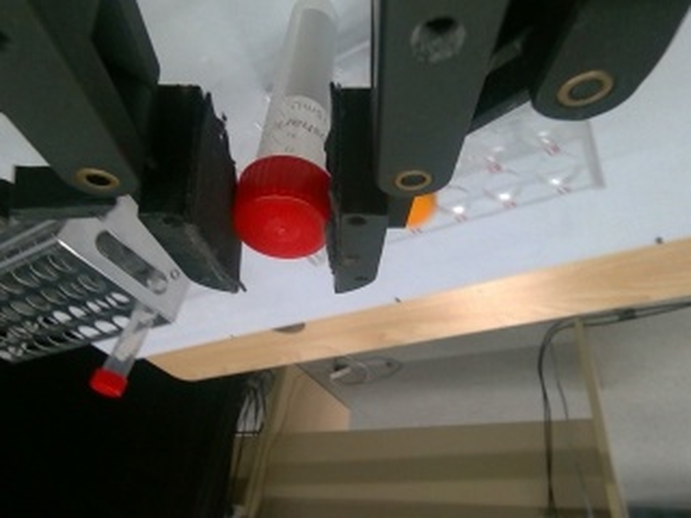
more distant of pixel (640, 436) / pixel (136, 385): pixel (640, 436)
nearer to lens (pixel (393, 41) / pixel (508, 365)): pixel (393, 41)
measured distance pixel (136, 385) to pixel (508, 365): 1.36 m
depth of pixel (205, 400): 1.50 m
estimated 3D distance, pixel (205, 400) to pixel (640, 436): 2.04 m
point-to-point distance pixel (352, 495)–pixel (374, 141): 1.69 m
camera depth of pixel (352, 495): 1.55 m
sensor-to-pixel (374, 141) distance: 0.07 m
